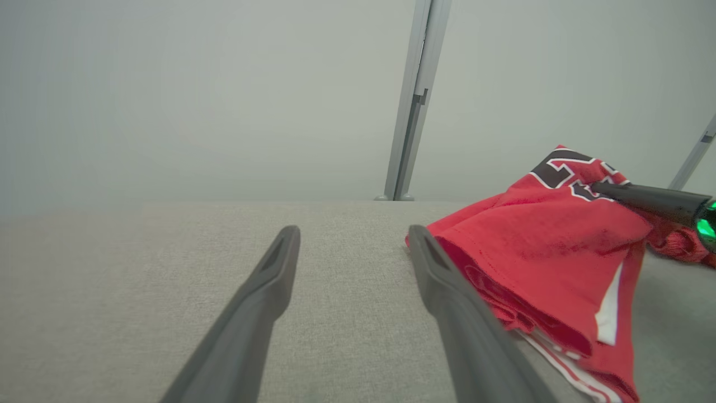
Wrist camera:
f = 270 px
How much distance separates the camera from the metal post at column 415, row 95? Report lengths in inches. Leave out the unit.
24.2

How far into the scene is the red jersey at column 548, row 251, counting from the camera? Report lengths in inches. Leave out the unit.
8.9

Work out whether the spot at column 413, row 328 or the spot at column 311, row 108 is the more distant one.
spot at column 311, row 108

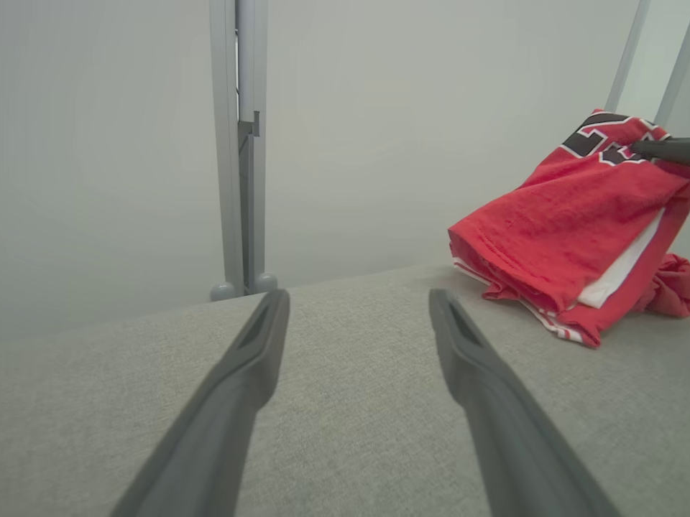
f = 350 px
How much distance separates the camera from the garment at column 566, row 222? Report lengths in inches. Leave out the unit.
11.9

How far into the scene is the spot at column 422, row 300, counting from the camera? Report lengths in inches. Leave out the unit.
12.4

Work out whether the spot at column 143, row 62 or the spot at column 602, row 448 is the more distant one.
spot at column 143, row 62

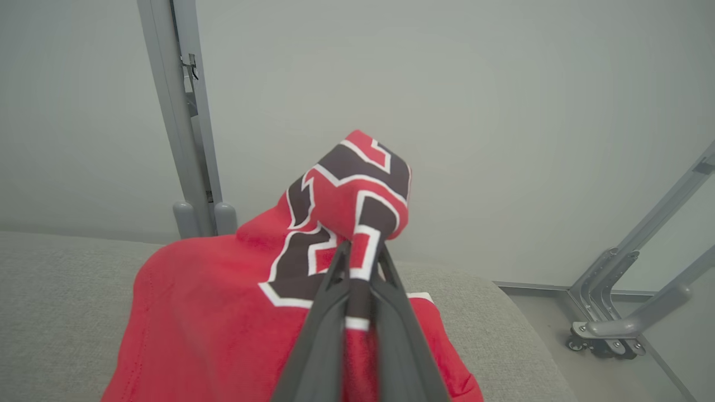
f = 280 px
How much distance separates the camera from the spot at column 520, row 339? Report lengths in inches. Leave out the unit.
10.4

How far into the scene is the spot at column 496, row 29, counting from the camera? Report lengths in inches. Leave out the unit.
13.9

